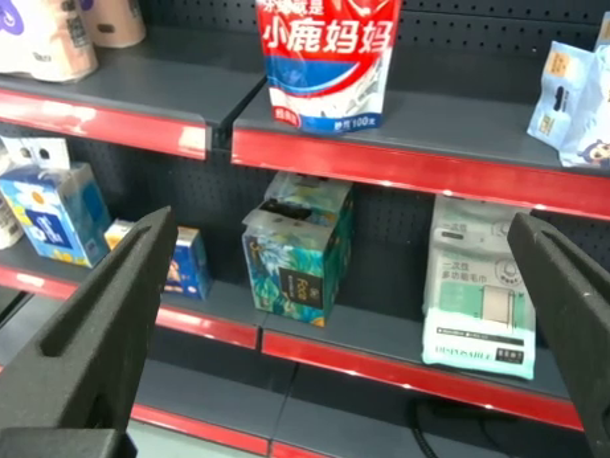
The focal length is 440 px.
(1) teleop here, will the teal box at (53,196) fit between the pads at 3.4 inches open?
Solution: no
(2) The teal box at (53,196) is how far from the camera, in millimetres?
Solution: 724 millimetres
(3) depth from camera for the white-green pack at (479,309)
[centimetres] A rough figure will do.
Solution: 71 centimetres
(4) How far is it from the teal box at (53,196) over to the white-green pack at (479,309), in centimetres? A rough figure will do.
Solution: 73 centimetres
